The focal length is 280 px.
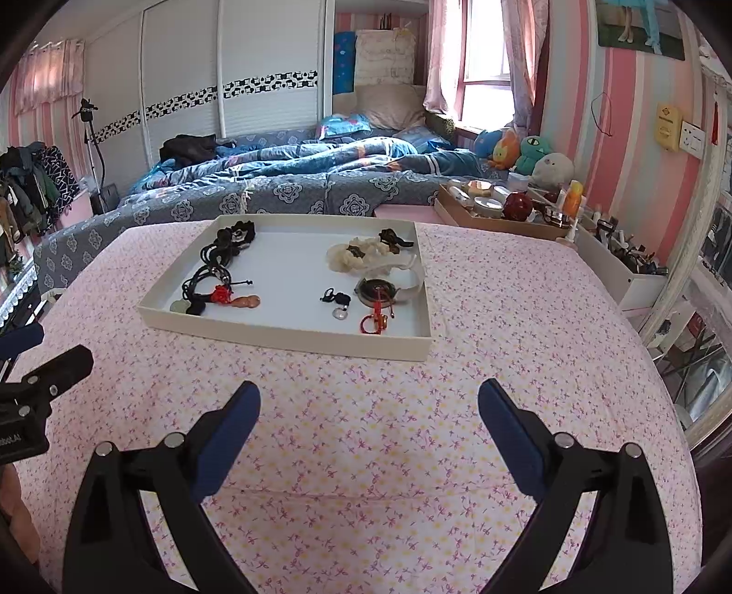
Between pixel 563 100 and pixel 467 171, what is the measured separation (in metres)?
0.568

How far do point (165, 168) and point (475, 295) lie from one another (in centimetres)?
233.0

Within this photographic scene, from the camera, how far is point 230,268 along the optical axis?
0.362 metres

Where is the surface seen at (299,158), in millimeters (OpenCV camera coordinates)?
(-332, -688, 1265)

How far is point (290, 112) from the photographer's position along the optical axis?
2106 mm

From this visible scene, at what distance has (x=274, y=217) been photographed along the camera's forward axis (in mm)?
426

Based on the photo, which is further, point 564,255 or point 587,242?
point 587,242

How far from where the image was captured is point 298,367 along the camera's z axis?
249 mm

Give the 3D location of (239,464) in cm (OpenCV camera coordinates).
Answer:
(-9.7, 12.7, 17.3)

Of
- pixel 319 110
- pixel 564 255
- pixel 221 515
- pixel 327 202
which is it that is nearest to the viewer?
pixel 221 515

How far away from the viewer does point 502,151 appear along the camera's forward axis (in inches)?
42.46

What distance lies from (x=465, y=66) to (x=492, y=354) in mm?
2435

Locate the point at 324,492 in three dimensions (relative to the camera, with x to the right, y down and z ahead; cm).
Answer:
(-2.9, 13.7, 16.4)

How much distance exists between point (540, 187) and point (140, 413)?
117.4 cm

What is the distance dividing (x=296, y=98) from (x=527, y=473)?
9.073 ft

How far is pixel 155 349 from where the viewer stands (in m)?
0.246

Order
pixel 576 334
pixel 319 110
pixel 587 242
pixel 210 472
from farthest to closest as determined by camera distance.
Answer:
pixel 319 110
pixel 587 242
pixel 576 334
pixel 210 472

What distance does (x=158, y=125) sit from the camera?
1897mm

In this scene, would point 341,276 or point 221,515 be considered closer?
point 221,515

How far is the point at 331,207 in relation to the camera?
0.758 meters

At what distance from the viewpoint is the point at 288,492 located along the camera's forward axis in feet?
0.529

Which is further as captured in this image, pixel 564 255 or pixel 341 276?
pixel 564 255

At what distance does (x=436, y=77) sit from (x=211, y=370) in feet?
7.362
